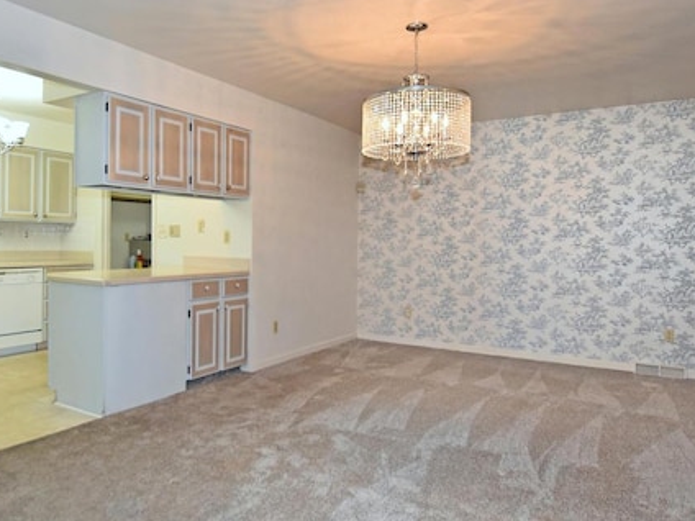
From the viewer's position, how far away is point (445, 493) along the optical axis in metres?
2.45

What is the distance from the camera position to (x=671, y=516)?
231 cm

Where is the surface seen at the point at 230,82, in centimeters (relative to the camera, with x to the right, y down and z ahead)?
(-96, -144, 429)

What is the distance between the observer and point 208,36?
329 cm

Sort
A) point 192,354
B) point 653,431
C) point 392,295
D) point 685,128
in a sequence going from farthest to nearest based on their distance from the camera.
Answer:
point 392,295, point 685,128, point 192,354, point 653,431

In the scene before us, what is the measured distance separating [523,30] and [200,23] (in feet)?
6.23

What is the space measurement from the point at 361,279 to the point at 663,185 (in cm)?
311

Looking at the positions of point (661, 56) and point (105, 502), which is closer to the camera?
point (105, 502)

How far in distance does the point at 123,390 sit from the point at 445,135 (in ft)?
8.63

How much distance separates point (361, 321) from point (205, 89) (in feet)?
10.7

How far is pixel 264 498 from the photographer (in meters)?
2.33

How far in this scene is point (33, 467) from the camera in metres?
2.56

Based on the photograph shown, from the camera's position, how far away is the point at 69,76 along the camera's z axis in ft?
10.3

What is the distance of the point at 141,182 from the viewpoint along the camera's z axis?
362cm

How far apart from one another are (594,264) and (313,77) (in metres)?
3.11

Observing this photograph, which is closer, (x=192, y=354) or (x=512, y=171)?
(x=192, y=354)

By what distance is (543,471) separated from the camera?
8.99ft

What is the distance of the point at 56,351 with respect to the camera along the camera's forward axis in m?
3.62

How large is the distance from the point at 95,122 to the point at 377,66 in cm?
197

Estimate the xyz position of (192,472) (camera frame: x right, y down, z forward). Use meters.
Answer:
(-0.76, 1.04, 2.56)

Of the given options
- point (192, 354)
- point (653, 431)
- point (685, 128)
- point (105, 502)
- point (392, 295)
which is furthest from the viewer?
point (392, 295)

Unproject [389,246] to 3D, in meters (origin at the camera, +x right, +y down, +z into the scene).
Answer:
(0.47, -0.16, 6.12)

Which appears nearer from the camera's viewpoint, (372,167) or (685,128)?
(685,128)
